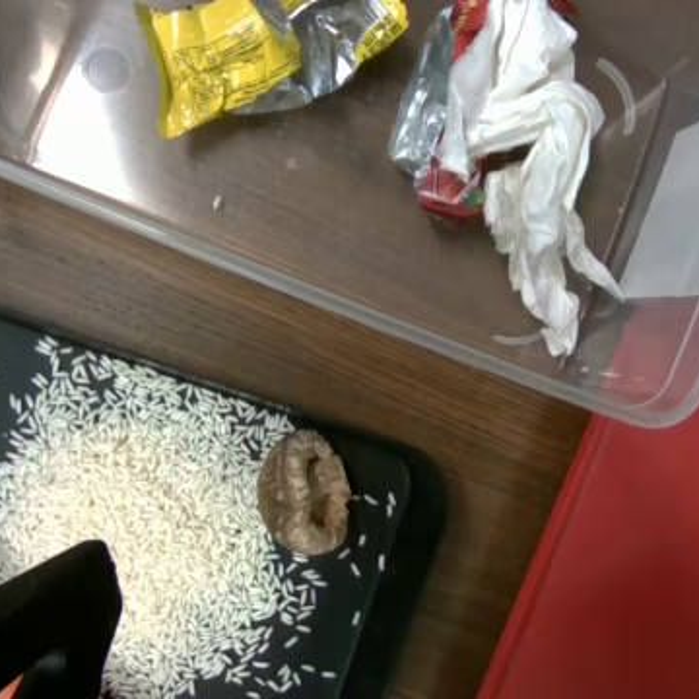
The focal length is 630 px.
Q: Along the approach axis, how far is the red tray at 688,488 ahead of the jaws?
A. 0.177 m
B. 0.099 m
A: A. 0.177 m
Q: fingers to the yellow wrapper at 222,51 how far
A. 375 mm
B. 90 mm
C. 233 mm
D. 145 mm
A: C. 233 mm
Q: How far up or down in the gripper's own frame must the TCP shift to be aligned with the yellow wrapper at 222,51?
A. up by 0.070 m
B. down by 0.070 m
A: A. up by 0.070 m
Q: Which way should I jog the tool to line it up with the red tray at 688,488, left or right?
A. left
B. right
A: B. right
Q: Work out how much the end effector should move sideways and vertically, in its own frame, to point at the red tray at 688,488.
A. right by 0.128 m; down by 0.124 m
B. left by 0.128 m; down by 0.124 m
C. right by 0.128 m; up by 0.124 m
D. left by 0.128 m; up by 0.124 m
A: A. right by 0.128 m; down by 0.124 m
